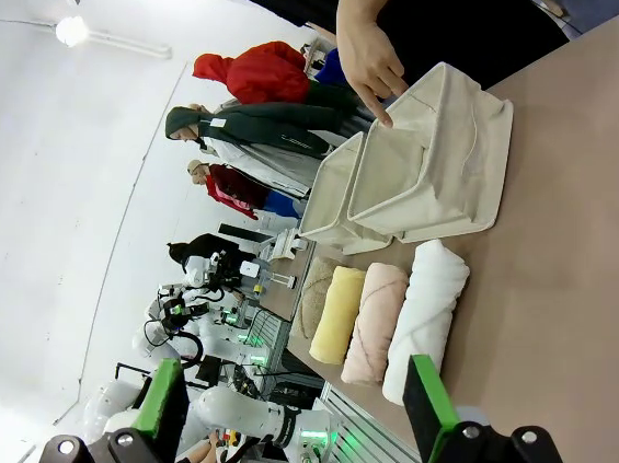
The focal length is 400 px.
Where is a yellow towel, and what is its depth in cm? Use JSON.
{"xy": [331, 339], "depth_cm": 82.5}
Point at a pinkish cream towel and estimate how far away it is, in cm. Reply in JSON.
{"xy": [385, 282], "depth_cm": 66.6}
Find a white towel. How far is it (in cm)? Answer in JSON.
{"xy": [438, 277], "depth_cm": 50.9}
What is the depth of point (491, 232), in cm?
51.5
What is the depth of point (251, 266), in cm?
218.5
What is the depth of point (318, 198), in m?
1.048
